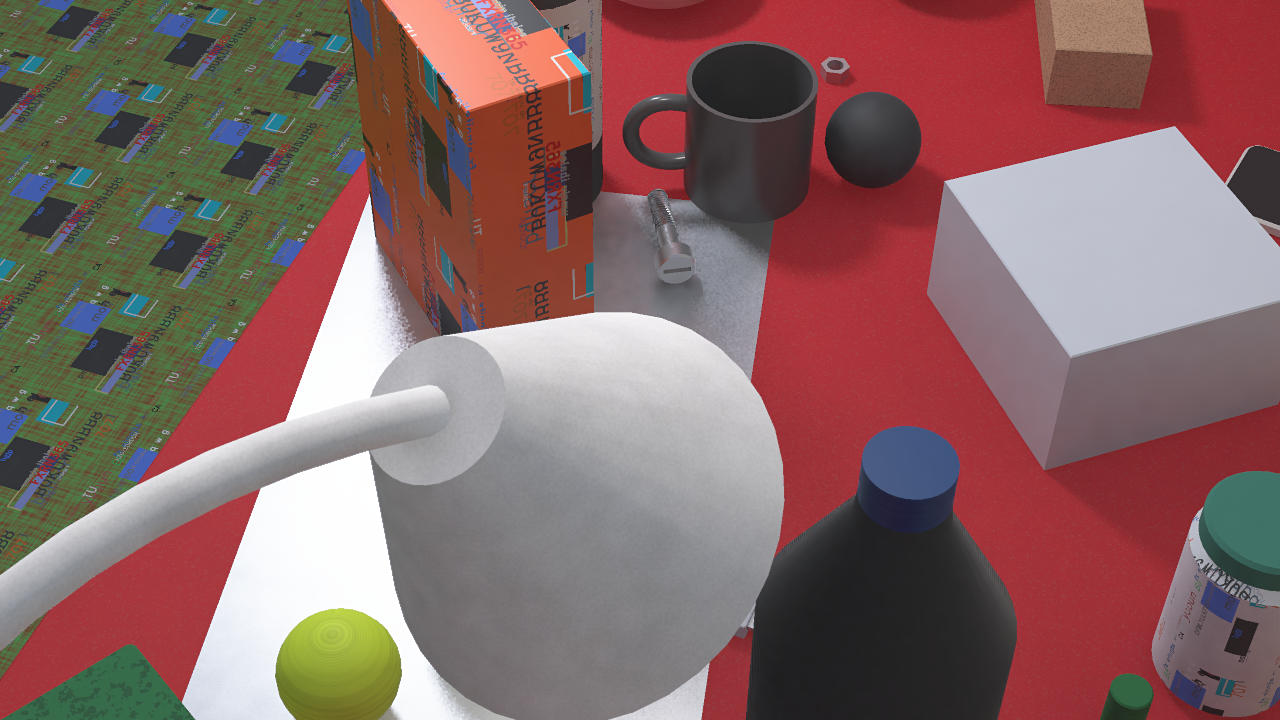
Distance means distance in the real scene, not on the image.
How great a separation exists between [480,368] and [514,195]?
0.458 metres

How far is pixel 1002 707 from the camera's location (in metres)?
0.906

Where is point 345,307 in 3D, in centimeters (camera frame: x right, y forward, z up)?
(-16.4, 108.8, 2.9)

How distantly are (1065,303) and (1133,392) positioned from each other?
0.060 metres

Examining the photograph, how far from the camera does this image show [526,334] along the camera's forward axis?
0.516 meters

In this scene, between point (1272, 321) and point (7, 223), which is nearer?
point (1272, 321)

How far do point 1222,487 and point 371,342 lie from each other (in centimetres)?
46.1

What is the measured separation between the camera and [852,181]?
114.5 cm

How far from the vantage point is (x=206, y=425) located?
1025 mm

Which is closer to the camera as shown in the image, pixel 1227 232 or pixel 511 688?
pixel 511 688

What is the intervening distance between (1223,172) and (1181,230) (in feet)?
0.605

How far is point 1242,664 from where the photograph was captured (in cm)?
86.8

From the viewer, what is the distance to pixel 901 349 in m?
1.069

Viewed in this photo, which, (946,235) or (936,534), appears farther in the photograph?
(946,235)

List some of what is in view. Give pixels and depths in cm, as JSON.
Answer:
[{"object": "nut", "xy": [834, 70], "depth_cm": 122.8}, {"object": "ball", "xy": [338, 667], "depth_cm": 85.6}]

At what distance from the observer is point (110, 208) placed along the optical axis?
246.4 centimetres

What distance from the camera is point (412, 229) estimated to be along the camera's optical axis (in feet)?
3.433

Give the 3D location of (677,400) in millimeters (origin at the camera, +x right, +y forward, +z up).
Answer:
(10, 530, -11)
